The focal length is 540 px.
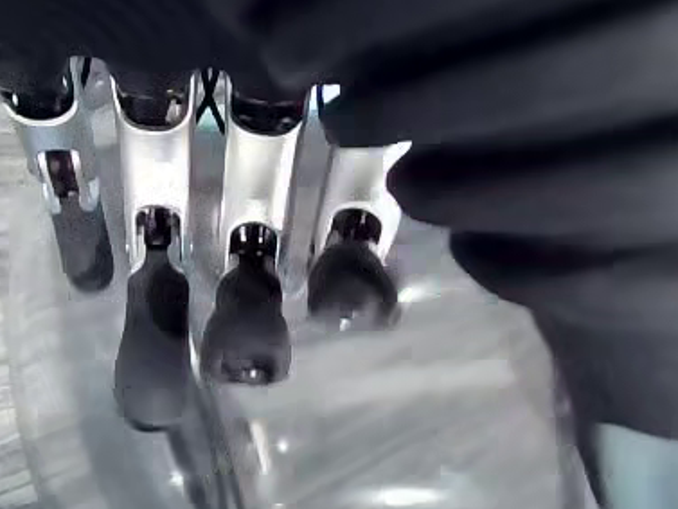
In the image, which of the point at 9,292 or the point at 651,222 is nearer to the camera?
the point at 651,222

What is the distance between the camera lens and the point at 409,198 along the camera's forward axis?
0.239ft

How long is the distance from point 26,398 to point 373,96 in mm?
543

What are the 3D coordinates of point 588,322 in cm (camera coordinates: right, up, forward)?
(3.0, -0.9, 6.9)

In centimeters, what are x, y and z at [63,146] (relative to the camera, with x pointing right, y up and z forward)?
(-6.7, 2.6, 12.9)

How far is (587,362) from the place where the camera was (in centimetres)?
7.6

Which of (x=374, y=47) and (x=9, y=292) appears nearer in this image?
(x=374, y=47)

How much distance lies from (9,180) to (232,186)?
0.450m

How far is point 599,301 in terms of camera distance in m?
0.066

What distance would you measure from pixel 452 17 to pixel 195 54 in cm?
3.5

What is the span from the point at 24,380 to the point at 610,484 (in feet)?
1.744

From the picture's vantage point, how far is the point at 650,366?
7.1cm

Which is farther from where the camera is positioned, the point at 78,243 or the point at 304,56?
the point at 78,243

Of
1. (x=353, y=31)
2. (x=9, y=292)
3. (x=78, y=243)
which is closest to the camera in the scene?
(x=353, y=31)

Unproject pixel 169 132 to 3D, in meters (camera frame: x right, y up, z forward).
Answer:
(-0.045, 0.032, 0.143)

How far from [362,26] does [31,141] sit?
0.346 feet

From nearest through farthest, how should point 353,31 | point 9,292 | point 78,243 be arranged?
1. point 353,31
2. point 78,243
3. point 9,292

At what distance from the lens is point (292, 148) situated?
0.452 feet

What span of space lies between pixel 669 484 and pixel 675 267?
0.039 m

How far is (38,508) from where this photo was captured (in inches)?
19.13

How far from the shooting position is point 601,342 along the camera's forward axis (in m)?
0.072

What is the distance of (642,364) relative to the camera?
7.1 centimetres

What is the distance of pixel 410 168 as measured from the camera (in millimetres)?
72
